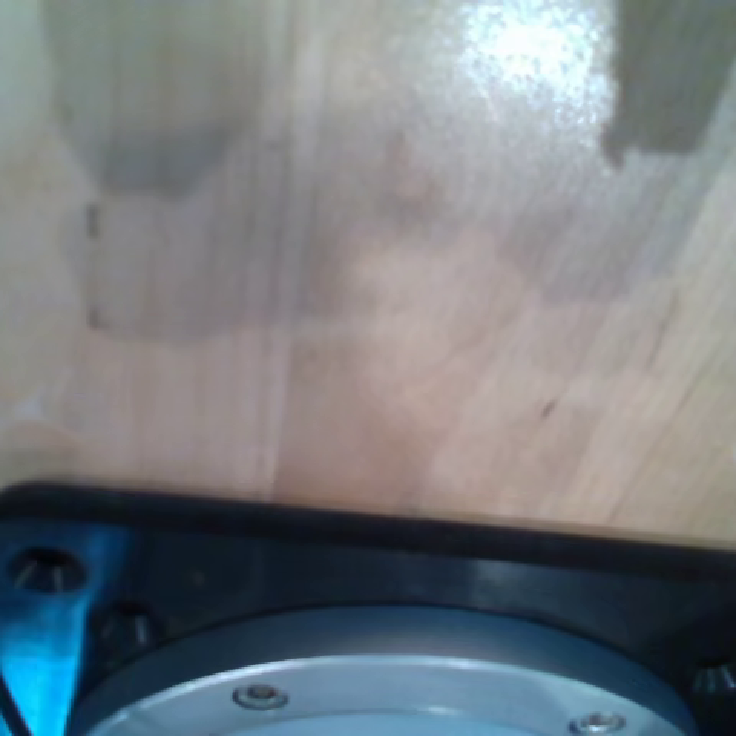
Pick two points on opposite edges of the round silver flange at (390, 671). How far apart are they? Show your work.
Real size ≈ 8.4 cm
Edges: (118, 671), (647, 671)
Apparent size = 647 - 118 = 529 px
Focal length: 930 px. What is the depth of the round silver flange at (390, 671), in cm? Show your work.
Distance = focal length * real size / apparent size = 930 * 8.4 / 529 = 14.8 cm
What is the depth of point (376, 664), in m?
0.137
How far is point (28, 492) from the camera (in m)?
0.136
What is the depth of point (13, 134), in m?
0.098
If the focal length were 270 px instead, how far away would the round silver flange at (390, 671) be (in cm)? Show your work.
Distance = focal length * real size / apparent size = 270 * 8.4 / 529 = 4.3 cm
